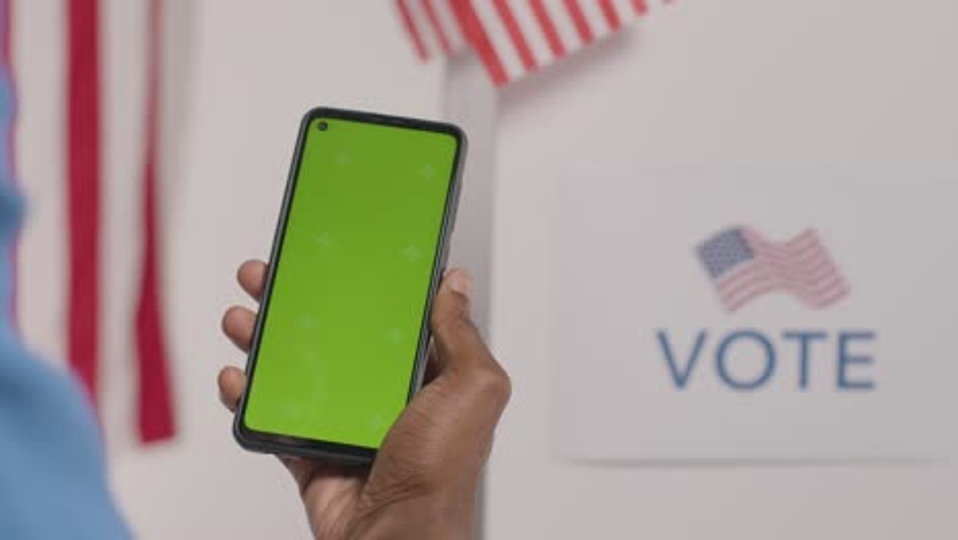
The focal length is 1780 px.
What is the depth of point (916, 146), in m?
0.979
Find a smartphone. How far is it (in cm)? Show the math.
Pixel: (349, 285)
Opposite edges: (303, 453), (398, 117)
Span in pixels = sqrt((398 - 303)^2 + (453 - 117)^2) = 349 px
True span: about 15.8 cm
Distance = focal length * true span / span in pixels = 1780 * 15.8 / 349 = 80.6 cm
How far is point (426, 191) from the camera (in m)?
0.807
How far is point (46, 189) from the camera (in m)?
0.930
